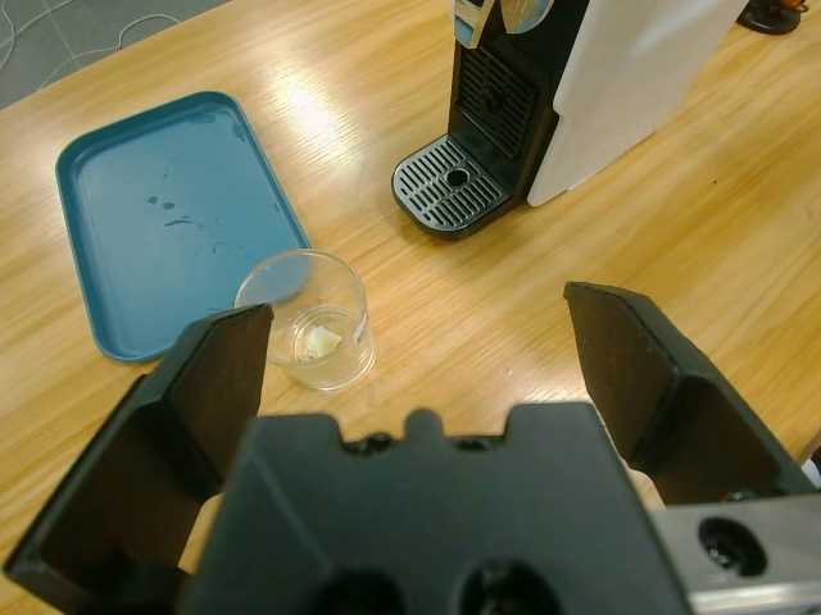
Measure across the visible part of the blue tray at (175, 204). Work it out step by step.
True size ~ 17.4 cm
Opposite edges: (76, 267), (271, 170)
Size in the image = sqrt((271 - 76)**2 + (267 - 170)**2) = 218 px
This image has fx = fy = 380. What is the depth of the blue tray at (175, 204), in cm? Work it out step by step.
Distance = focal length * true size / size in the image = 380 * 17.4 / 218 = 30.3 cm
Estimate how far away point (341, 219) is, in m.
0.33
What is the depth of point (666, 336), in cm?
8.1
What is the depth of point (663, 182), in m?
0.35
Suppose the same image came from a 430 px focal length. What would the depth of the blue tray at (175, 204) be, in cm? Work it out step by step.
Distance = focal length * true size / size in the image = 430 * 17.4 / 218 = 34.3 cm
